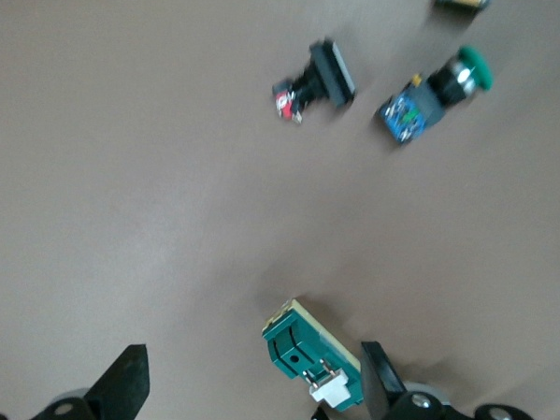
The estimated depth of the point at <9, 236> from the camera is 39 cm.
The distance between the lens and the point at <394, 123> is 28 cm.
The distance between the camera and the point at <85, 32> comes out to 32 cm.
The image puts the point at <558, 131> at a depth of 29 cm.
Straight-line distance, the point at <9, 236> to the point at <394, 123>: 41 cm.
